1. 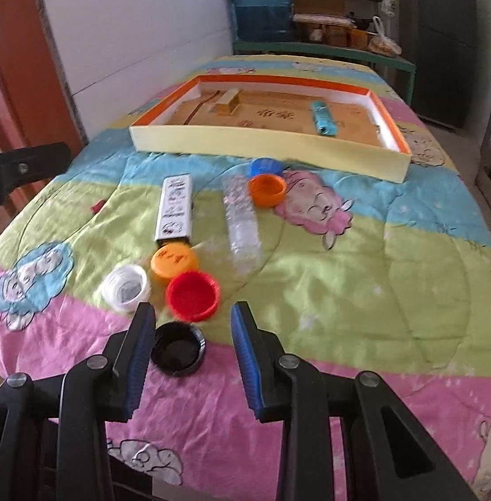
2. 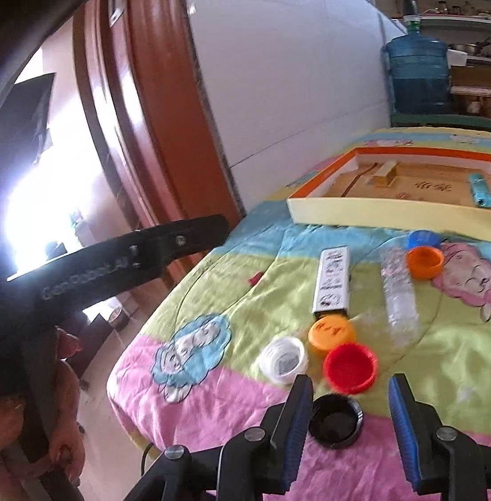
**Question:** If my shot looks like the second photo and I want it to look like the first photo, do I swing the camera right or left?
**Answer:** Right

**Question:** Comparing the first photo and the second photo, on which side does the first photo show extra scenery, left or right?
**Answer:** Right

